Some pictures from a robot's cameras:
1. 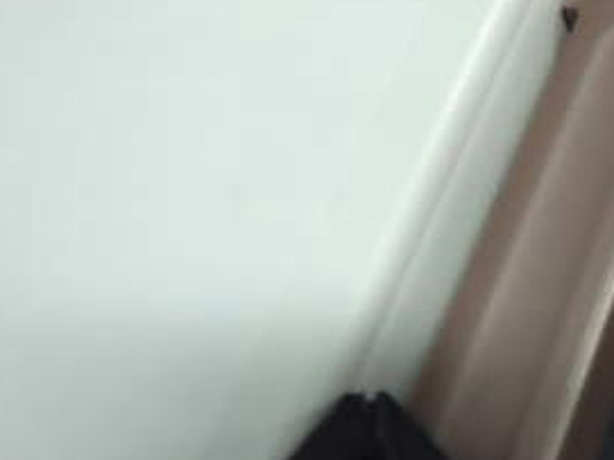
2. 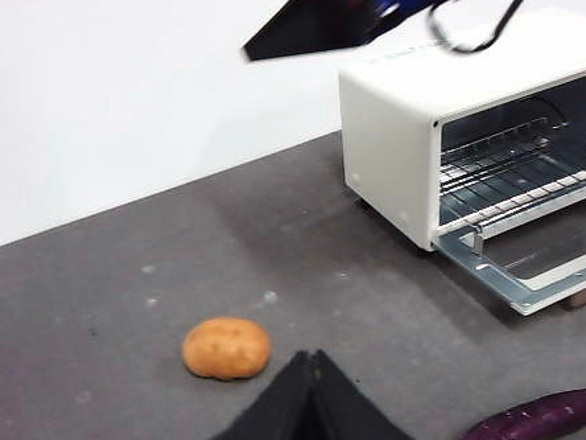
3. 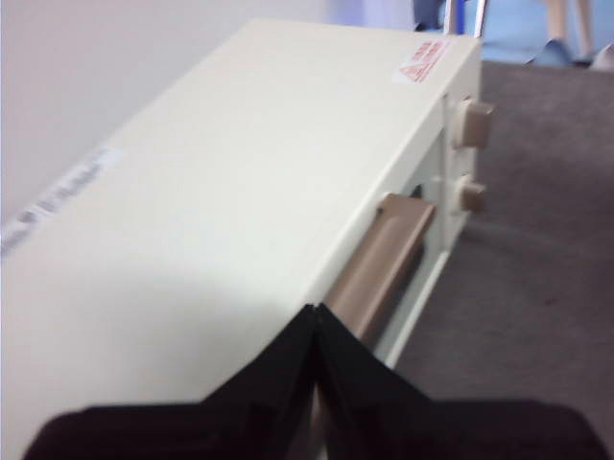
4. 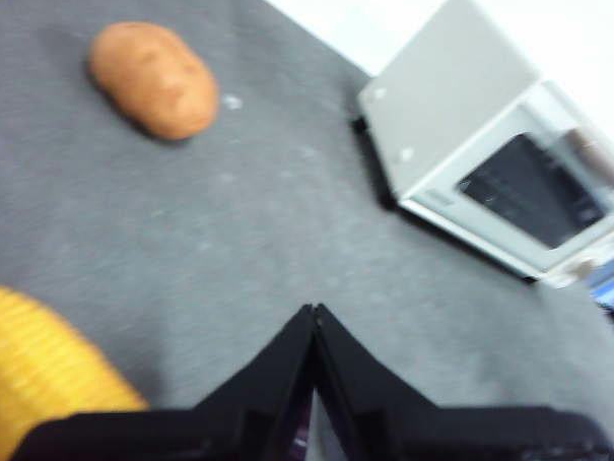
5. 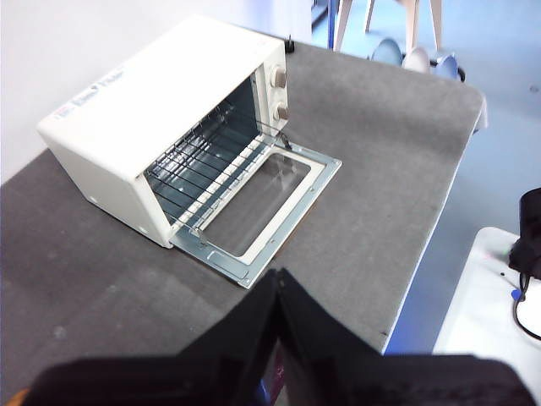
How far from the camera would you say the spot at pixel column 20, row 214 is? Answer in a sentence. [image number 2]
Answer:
I'd estimate 891 mm.
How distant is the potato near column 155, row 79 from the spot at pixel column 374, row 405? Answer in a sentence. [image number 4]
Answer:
They're about 277 mm apart.
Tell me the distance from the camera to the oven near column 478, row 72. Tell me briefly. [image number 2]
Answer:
698 mm from the camera.
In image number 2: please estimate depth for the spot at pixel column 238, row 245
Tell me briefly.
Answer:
Approximately 823 mm.
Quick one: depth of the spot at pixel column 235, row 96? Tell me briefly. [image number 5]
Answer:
715 mm or so.
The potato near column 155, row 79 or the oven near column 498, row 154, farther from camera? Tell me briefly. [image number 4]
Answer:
Farther: the oven
